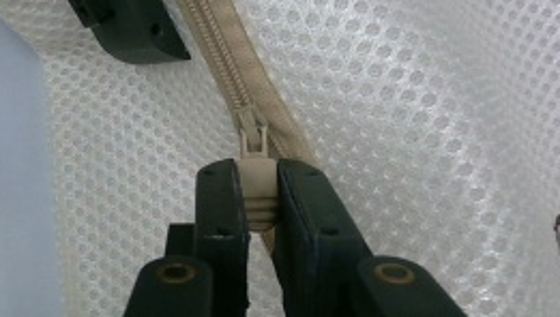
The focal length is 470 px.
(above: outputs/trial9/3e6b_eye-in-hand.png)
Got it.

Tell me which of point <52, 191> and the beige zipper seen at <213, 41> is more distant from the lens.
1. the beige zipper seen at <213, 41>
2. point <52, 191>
2

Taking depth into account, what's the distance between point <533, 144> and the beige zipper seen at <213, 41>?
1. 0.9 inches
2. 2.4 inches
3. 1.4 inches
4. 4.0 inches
4

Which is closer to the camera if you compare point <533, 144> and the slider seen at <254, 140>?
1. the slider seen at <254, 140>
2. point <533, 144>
1

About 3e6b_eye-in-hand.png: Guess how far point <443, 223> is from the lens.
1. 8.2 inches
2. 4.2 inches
2

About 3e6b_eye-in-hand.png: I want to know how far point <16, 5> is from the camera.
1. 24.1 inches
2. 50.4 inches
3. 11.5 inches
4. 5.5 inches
4

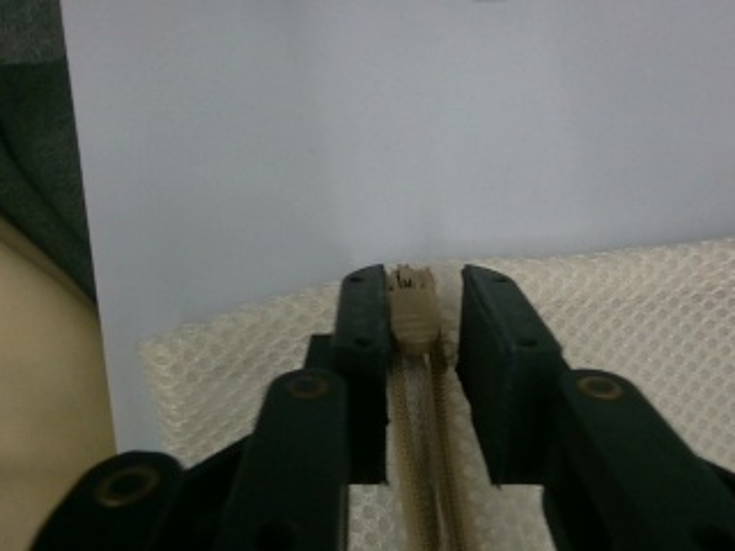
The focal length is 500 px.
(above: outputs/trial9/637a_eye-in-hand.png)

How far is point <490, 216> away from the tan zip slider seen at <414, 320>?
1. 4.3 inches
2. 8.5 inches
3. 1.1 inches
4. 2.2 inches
4

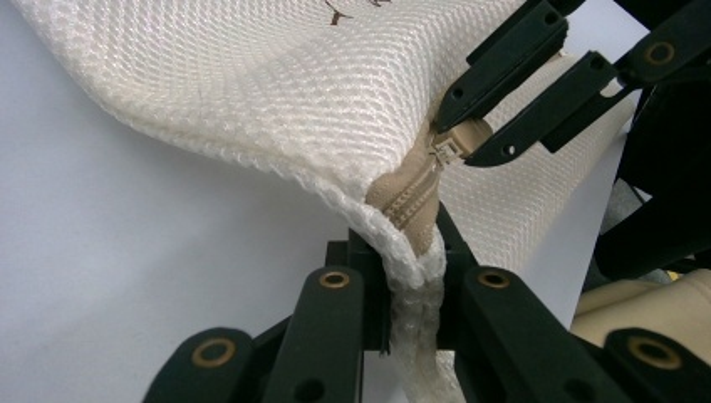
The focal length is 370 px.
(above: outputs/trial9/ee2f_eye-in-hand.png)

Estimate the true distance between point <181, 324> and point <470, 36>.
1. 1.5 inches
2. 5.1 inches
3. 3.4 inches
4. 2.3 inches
2

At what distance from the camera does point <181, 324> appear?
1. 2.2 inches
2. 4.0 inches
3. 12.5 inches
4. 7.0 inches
2

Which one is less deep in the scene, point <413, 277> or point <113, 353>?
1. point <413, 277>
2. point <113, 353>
1

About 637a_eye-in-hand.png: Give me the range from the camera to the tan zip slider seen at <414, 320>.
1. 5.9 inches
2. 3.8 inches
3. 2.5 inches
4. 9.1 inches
2

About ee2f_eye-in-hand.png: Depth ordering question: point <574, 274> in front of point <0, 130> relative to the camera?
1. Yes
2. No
2

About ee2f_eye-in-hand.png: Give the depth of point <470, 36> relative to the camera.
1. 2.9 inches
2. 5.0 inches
2

